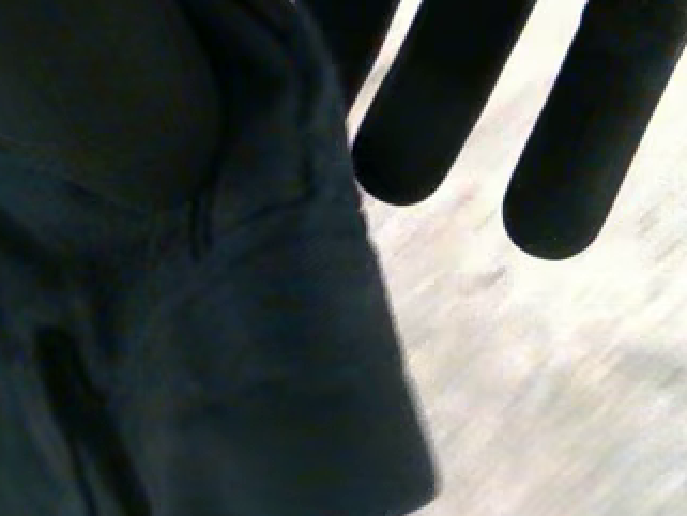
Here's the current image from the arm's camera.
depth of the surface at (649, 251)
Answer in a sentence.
Seen from the camera, the surface at (649, 251) lies at a depth of 57.9 cm.

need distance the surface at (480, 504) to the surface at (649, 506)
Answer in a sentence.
The vector from the surface at (480, 504) to the surface at (649, 506) has a length of 10.0 cm.

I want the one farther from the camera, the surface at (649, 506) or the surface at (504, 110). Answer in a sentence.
Of the surface at (649, 506) and the surface at (504, 110), the more remote from the camera is the surface at (504, 110).

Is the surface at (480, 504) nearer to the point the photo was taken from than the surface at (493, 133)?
Yes.

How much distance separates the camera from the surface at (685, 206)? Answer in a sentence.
The depth of the surface at (685, 206) is 58.6 cm.

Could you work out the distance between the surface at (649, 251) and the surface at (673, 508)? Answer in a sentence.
From the surface at (649, 251) to the surface at (673, 508) it is 16.5 cm.

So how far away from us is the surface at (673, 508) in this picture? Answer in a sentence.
The camera sees the surface at (673, 508) at a depth of 52.5 cm.

